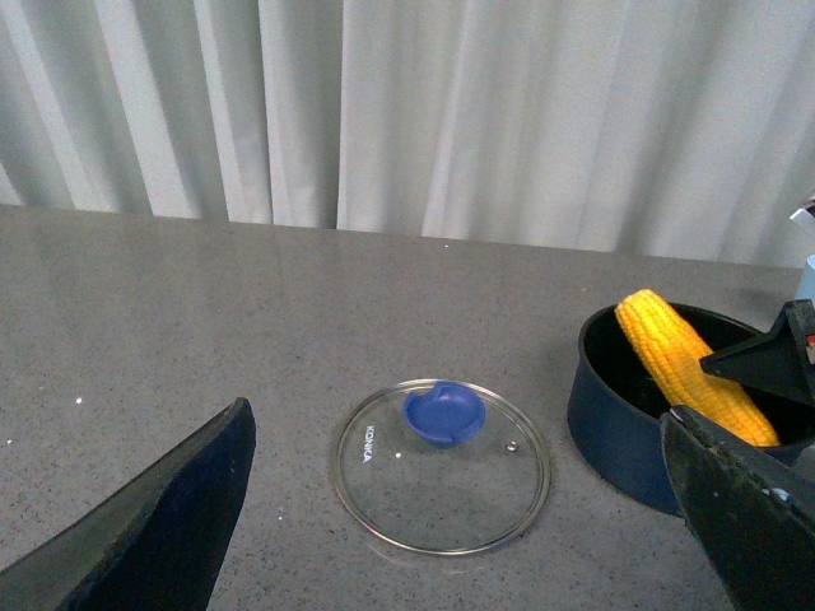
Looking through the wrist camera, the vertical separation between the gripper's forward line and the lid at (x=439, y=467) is 230 millimetres down.
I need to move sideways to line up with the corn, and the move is 180 millimetres right.
